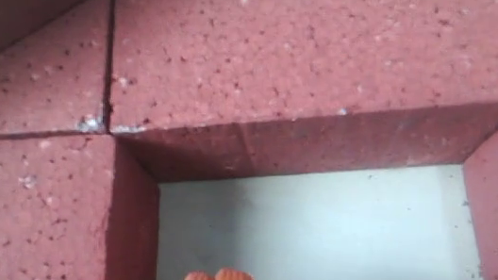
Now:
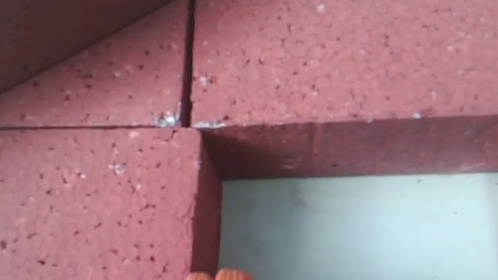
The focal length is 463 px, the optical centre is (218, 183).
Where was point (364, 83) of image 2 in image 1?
[288, 79]
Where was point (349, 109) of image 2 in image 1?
[273, 108]
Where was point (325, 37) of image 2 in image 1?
[249, 31]
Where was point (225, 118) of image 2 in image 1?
[146, 121]
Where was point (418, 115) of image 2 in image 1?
[343, 111]
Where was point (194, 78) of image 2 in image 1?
[114, 80]
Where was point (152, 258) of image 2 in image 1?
[63, 277]
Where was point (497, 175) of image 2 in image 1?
[450, 167]
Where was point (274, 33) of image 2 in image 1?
[197, 29]
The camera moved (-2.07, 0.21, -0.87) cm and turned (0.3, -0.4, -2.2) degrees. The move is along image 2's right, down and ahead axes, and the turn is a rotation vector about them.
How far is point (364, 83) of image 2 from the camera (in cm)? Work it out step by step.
In image 1: (288, 79)
Lens distortion: small
Without the rotation = (288, 79) rotated by (-0.3, 0.4, 2.2) degrees = (295, 84)
Parallax in x = 295 - 364 = -69 px
Pixels from centre = 295 - 218 = 77 px
Depth = (focal length · move right - pixels from centre · move ahead) / parallax = (463 · (-2.07) - 77 · (-0.87)) / (-69) = (-958.41 - (-66.99)) / (-69) = -891.42 / (-69) = 12.9 cm
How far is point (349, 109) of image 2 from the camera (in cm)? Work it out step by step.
In image 1: (273, 108)
Lens distortion: small
Without the rotation = (273, 108) rotated by (-0.3, 0.4, 2.2) degrees = (279, 113)
Parallax in x = 279 - 349 = -70 px
Pixels from centre = 279 - 218 = 61 px
Depth = (focal length · move right - pixels from centre · move ahead) / parallax = (463 · (-2.07) - 61 · (-0.87)) / (-70) = (-958.41 - (-53.07)) / (-70) = -905.34 / (-70) = 12.9 cm
